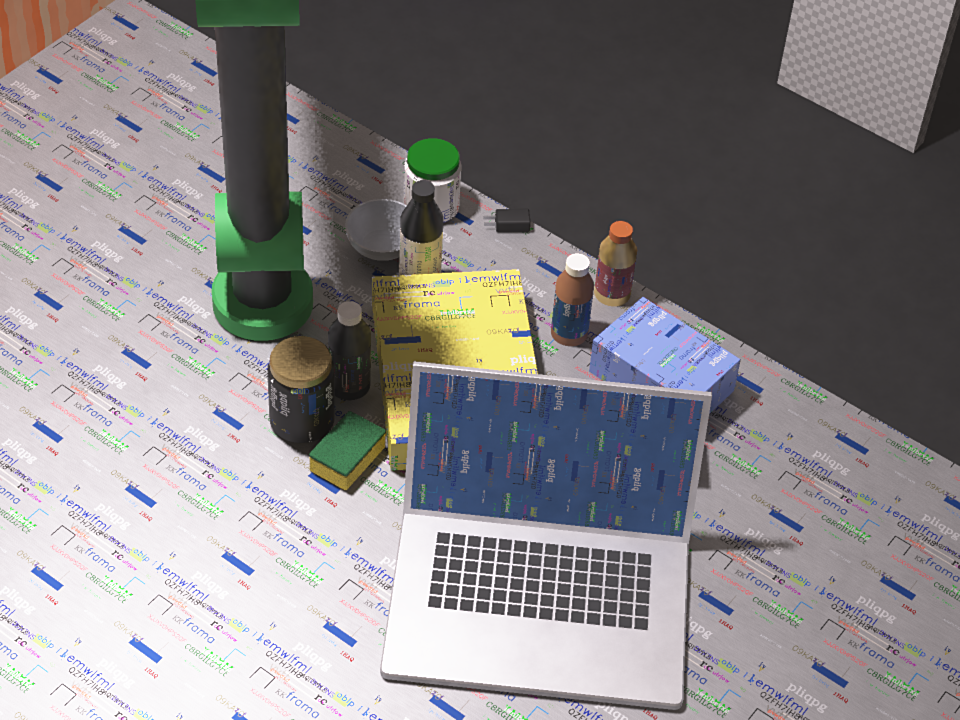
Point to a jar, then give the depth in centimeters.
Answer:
(301, 389), 257.6 centimeters

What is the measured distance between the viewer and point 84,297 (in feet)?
9.20

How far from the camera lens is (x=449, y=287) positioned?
109.17 inches

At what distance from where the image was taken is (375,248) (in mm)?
2884

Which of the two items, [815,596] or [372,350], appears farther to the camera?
[372,350]

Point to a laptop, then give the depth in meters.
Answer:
(546,536), 2.563 meters

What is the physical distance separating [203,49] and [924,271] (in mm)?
1457

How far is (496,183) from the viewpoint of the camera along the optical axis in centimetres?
395.3

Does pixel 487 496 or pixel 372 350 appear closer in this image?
pixel 487 496

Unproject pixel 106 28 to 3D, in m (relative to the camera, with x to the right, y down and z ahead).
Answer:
(-0.567, -0.503, 3.169)

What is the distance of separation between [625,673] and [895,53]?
6.161 feet

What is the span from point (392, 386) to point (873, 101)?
1.73 metres

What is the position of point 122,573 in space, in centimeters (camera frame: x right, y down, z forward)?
(-43.0, 25.7, 251.1)

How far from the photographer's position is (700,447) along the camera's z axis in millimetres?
2493

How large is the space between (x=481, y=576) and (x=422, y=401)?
0.23m

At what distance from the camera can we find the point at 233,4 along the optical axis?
225.9cm

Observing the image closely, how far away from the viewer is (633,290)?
286.1 centimetres

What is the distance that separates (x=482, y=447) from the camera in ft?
8.25

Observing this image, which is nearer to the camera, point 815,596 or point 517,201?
point 815,596
